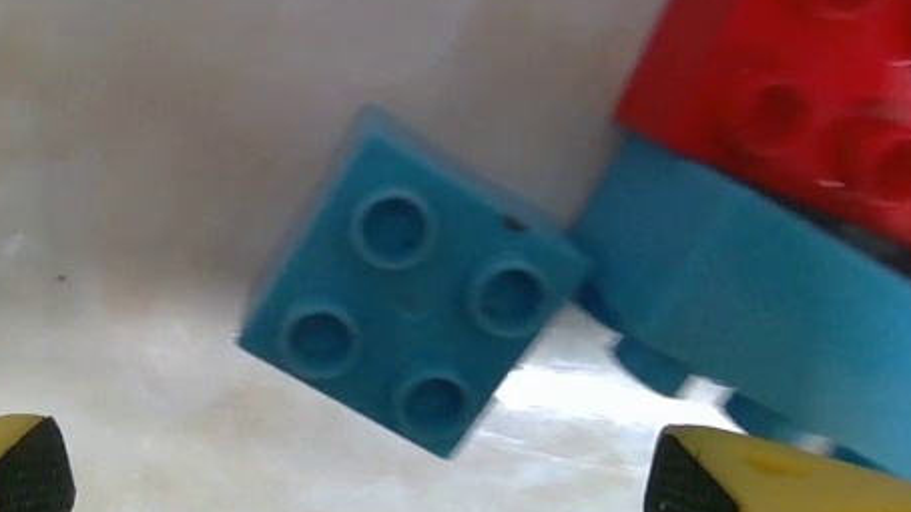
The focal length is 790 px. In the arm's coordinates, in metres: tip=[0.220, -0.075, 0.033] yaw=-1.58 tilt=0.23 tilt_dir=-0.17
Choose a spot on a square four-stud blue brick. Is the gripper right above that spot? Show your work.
Square four-stud blue brick: at (418, 276)
Spot straight below the gripper: (355, 435)
Offset right in the picture ~ 0.008 m
Offset up in the picture ~ 0.022 m
Picture right, in the arm's axes = (cos(yaw), sin(yaw)) = (cos(-1.58), sin(-1.58)) = (-0.009, -1.000)
Picture up, in the arm's axes = (-sin(yaw), cos(yaw)) = (1.000, -0.009)
Move = offset right * picture right + offset up * picture up = 0.008 * (-0.009, -1.000) + 0.022 * (1.000, -0.009) = (0.022, -0.008) m
New position = tip + move = (0.220, -0.075) + (0.022, -0.008) = (0.242, -0.083) m
Length of the move = sqrt(0.022**2 + (-0.008)**2) = 0.023 m
Lined up (within 0.02 m)? 0.023 >= 0.02, so no
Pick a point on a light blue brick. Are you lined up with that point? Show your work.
Light blue brick: at (721, 286)
Spot straight below the gripper: (355, 435)
Offset right in the picture ~ 0.038 m
Offset up in the picture ~ 0.024 m
Picture right, in the arm's axes = (cos(yaw), sin(yaw)) = (cos(-1.58), sin(-1.58)) = (-0.009, -1.000)
Picture up, in the arm's axes = (-sin(yaw), cos(yaw)) = (1.000, -0.009)
Move = offset right * picture right + offset up * picture up = 0.038 * (-0.009, -1.000) + 0.024 * (1.000, -0.009) = (0.024, -0.038) m
New position = tip + move = (0.220, -0.075) + (0.024, -0.038) = (0.244, -0.113) m
Length of the move = sqrt(0.024**2 + (-0.038)**2) = 0.045 m
Lined up (within 0.02 m)? 0.045 >= 0.02, so no
